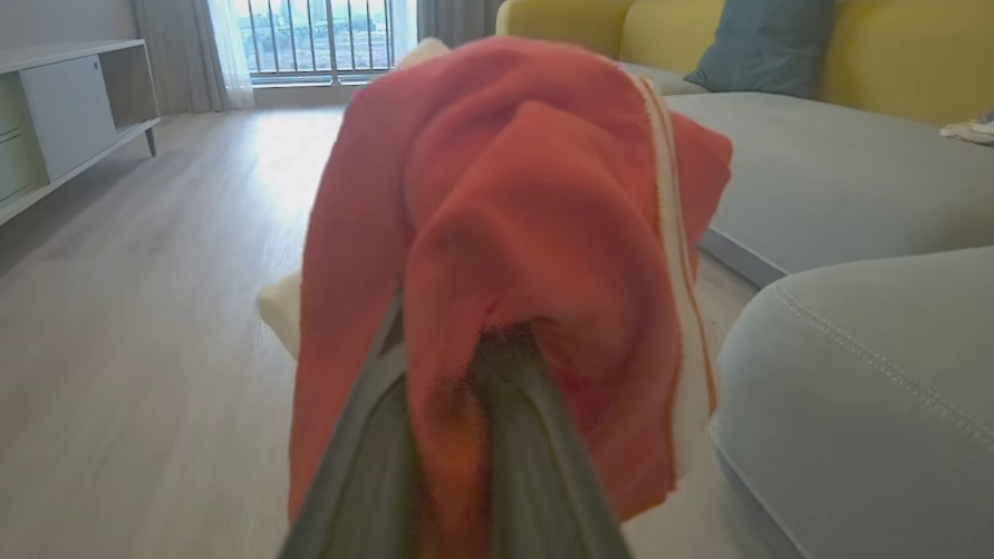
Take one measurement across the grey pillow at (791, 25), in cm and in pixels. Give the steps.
Physical size ≈ 36.1 cm
Edges: (725, 7), (829, 36)
Size in pixels = √((829 - 725)² + (36 - 7)²) = 108 px
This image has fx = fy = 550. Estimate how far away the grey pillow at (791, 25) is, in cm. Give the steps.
Distance from the camera = focal length · physical size / size in pixels = 550 · 36.1 / 108 = 183.8 cm
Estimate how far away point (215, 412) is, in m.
0.91
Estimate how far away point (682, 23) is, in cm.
228.1
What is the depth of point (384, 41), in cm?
355.4
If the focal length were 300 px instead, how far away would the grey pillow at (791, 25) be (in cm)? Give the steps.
Distance from the camera = focal length · physical size / size in pixels = 300 · 36.1 / 108 = 100.3 cm
